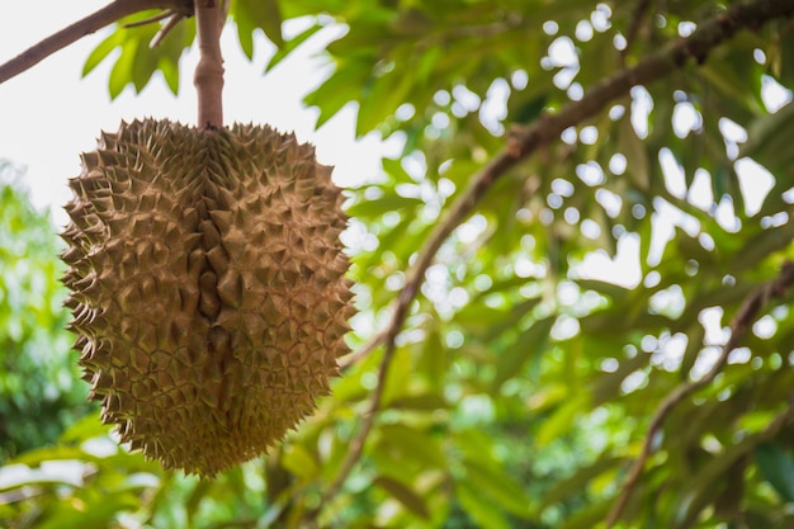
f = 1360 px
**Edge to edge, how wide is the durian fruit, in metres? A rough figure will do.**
0.2 m

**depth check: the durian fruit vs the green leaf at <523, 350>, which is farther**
the green leaf

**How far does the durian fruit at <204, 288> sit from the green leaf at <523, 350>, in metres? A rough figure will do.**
0.7 m

